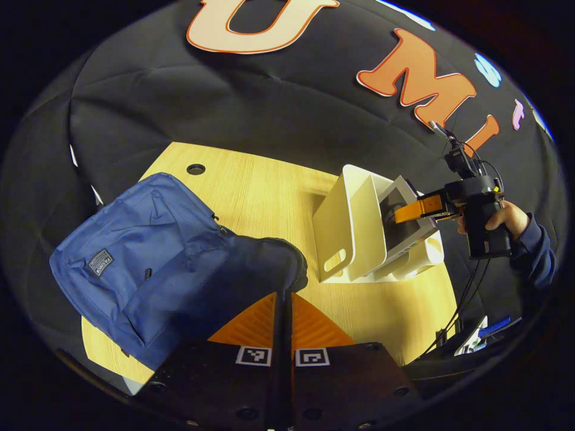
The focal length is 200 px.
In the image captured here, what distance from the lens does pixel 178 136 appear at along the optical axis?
0.504 meters

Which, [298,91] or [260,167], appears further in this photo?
[260,167]

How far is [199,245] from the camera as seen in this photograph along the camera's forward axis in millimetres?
281

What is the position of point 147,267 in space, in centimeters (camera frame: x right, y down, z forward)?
(-20.9, 8.8, 22.2)

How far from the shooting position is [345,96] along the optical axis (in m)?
0.403

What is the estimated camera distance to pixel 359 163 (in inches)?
25.69

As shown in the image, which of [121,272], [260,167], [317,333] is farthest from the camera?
[260,167]

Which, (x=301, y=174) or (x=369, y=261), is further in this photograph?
(x=301, y=174)

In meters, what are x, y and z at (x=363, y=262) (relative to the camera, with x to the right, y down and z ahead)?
(0.182, 0.125, 0.416)

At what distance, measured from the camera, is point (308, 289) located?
15.65 inches

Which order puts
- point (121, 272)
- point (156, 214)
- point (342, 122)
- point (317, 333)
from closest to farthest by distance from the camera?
point (317, 333) → point (121, 272) → point (156, 214) → point (342, 122)

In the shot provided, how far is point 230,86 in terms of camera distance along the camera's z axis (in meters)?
0.374

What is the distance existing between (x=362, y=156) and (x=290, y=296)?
2.081 feet

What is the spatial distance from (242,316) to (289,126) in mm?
556

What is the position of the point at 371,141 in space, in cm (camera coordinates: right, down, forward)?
(28.2, -27.9, 55.2)

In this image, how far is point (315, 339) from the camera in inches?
3.14

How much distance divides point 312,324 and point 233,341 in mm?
47

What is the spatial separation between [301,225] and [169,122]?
0.538m

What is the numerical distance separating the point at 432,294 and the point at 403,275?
0.773 feet

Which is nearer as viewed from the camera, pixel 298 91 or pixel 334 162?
pixel 298 91

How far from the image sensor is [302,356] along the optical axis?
0.062 metres

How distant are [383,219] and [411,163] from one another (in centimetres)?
40.1

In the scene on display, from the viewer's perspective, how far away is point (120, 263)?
0.192m
